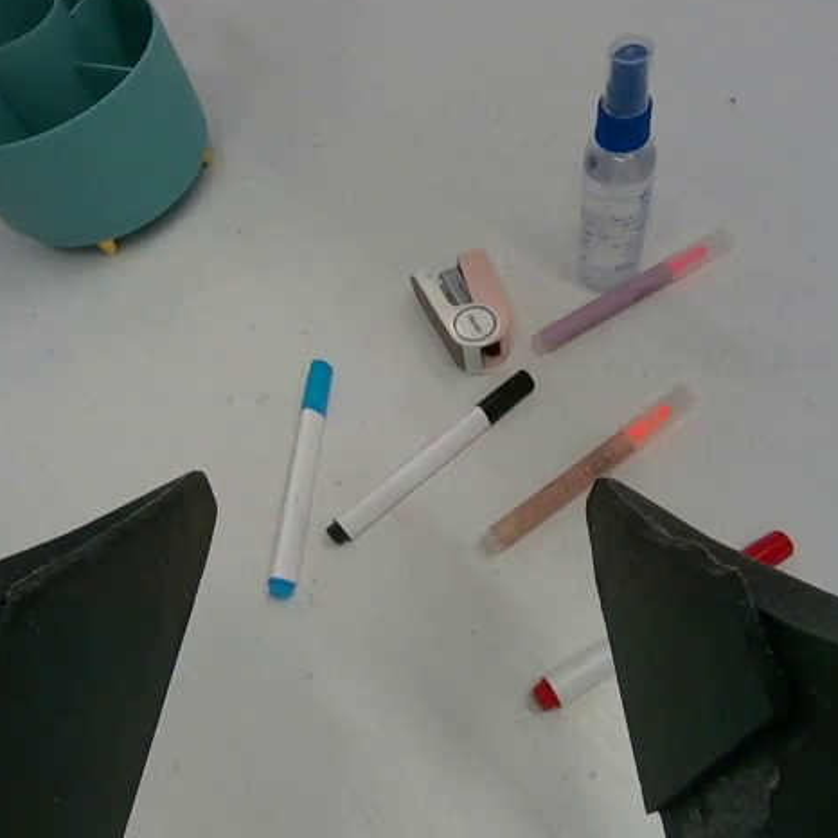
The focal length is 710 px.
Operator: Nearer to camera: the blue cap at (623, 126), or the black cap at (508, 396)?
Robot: blue cap
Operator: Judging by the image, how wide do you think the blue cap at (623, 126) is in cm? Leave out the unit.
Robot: 1.8
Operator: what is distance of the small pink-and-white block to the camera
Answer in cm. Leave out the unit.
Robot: 34.8
